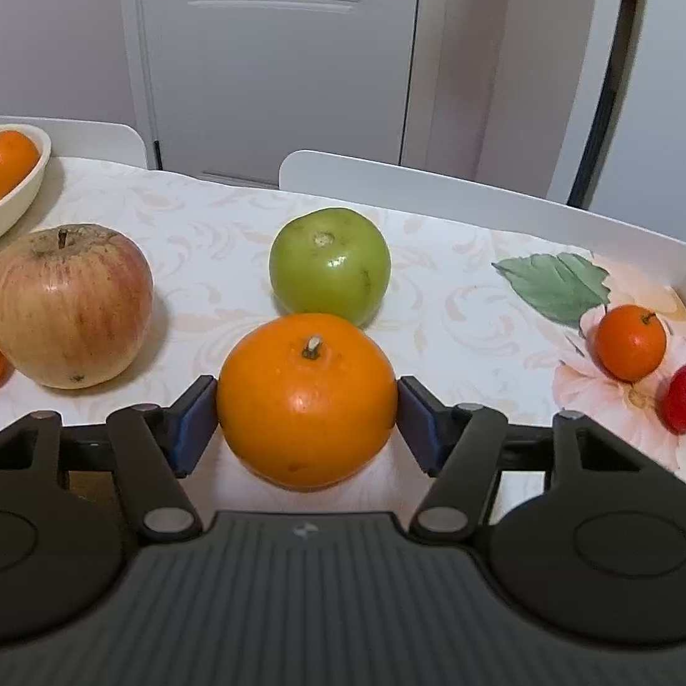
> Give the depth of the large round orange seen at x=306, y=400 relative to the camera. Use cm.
12 cm
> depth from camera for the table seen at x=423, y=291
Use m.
0.23 m
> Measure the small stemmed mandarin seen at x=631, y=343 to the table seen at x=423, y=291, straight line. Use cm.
11 cm
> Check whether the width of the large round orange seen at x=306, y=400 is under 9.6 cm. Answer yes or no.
Yes
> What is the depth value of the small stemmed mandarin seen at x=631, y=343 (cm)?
18 cm
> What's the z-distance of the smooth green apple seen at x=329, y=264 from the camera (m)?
0.19 m
